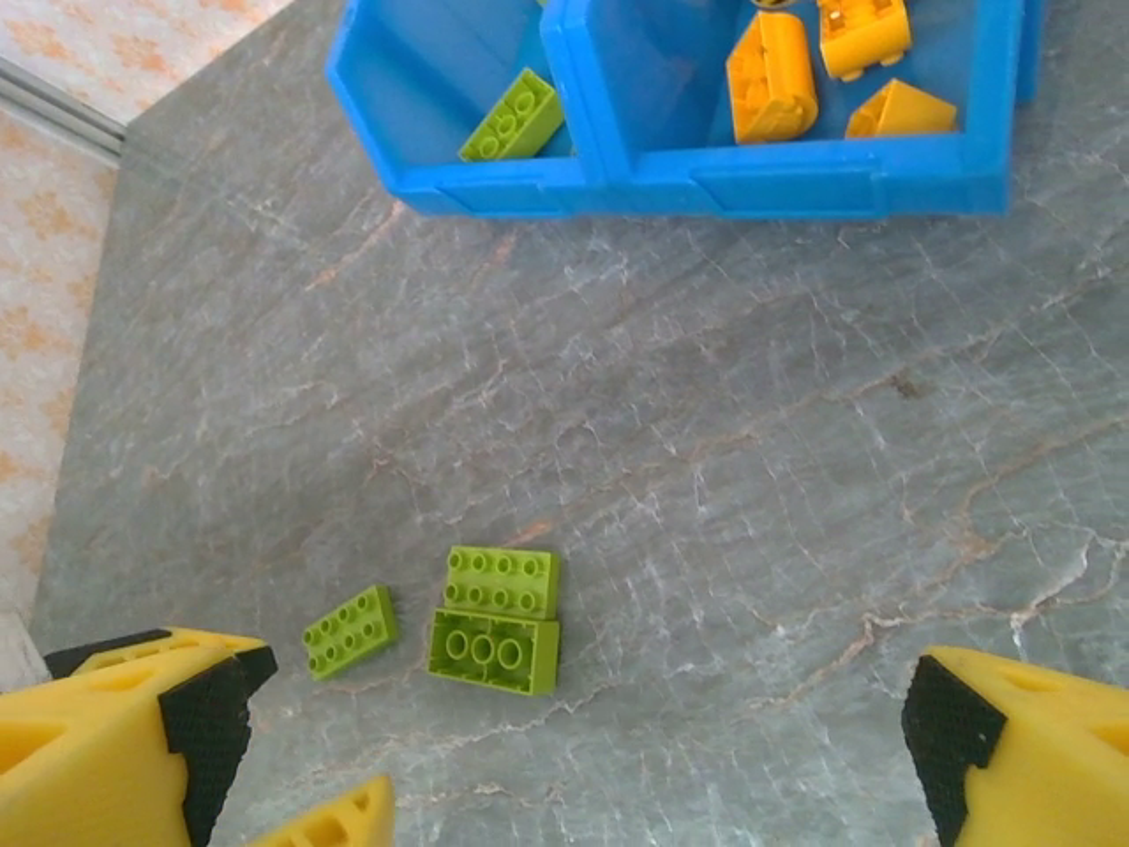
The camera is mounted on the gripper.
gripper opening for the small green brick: 3.3 centimetres.
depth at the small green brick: 39.2 centimetres.
